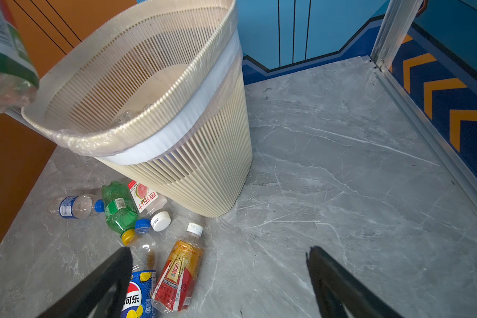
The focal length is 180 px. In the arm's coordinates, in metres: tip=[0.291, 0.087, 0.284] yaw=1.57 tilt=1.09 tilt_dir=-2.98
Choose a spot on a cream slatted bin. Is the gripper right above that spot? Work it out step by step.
Cream slatted bin: at (141, 101)
Where the gripper would land: (265, 275)
Error right in the image ≈ -0.194 m
Error up in the image ≈ 0.285 m
Image right, in the arm's axes = (cos(yaw), sin(yaw)) = (cos(1.57), sin(1.57)) = (0.001, 1.000)
Image up, in the arm's axes = (-sin(yaw), cos(yaw)) = (-1.000, 0.001)
Move = error right × image right + error up × image up = -0.194 × (0.001, 1.000) + 0.285 × (-1.000, 0.001) = (-0.285, -0.194) m
Goal = tip + move = (0.291, 0.087) + (-0.285, -0.194) = (0.006, -0.107) m
Distance to move = √((-0.285)² + (-0.194)²) = 0.345 m
Lined up (within 0.02 m)? 0.345 ≥ 0.02, so no
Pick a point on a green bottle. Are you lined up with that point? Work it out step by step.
Green bottle: at (121, 212)
Where the gripper would land: (265, 275)
Error right in the image ≈ -0.290 m
Error up in the image ≈ 0.115 m
Image right, in the arm's axes = (cos(yaw), sin(yaw)) = (cos(1.57), sin(1.57)) = (0.001, 1.000)
Image up, in the arm's axes = (-sin(yaw), cos(yaw)) = (-1.000, 0.001)
Move = error right × image right + error up × image up = -0.290 × (0.001, 1.000) + 0.115 × (-1.000, 0.001) = (-0.115, -0.290) m
Goal = tip + move = (0.291, 0.087) + (-0.115, -0.290) = (0.176, -0.203) m
Distance to move = √((-0.115)² + (-0.290)²) = 0.312 m
Lined up (within 0.02 m)? 0.312 ≥ 0.02, so no
